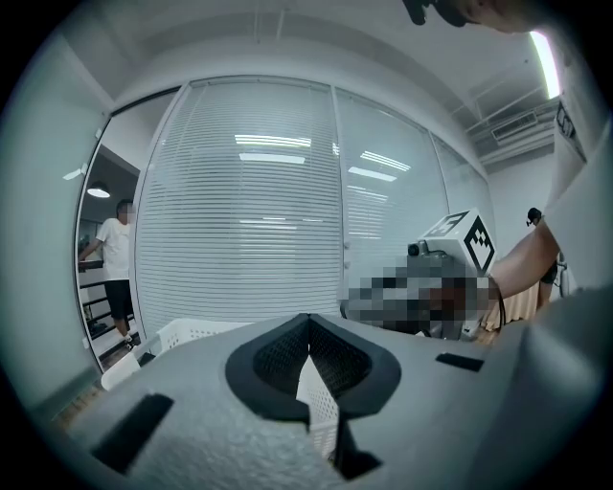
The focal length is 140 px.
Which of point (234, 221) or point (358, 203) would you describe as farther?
point (358, 203)

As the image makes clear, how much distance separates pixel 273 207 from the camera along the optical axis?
0.657 meters

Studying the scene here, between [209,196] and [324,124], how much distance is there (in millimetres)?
782

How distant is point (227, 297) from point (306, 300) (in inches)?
14.63

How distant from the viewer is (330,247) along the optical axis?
0.709 meters

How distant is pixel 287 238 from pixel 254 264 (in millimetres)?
193

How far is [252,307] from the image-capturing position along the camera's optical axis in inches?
24.03

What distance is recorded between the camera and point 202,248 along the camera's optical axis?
1.879 ft

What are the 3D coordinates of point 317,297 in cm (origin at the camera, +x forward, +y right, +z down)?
(68.1, 5.3, 26.3)

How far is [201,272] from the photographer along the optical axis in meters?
0.566

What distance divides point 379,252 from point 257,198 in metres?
0.713

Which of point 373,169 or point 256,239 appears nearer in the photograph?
point 256,239

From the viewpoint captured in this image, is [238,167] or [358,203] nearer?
[238,167]

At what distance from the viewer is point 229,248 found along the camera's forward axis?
0.602 metres

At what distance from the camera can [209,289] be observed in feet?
1.869

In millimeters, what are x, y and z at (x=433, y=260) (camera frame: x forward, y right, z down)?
(135, 146, 20)

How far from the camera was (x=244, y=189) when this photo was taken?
630 mm
